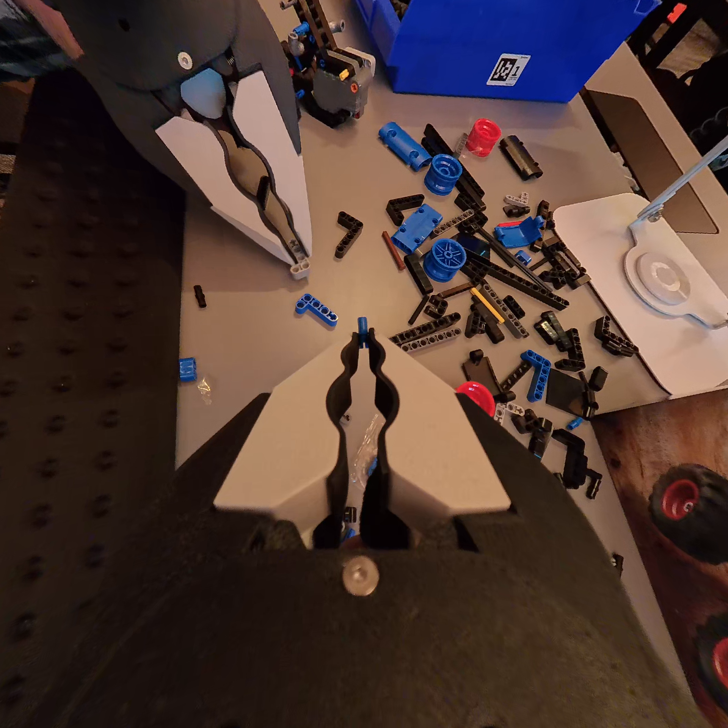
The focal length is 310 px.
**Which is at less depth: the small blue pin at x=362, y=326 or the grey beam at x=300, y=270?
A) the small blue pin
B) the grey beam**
A) the small blue pin

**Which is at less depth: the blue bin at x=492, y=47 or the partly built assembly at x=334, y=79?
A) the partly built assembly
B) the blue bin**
A) the partly built assembly

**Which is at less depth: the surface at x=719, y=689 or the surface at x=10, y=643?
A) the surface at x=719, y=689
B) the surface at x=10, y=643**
B) the surface at x=10, y=643

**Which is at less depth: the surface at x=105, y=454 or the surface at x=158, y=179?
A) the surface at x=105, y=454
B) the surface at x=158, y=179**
A) the surface at x=105, y=454

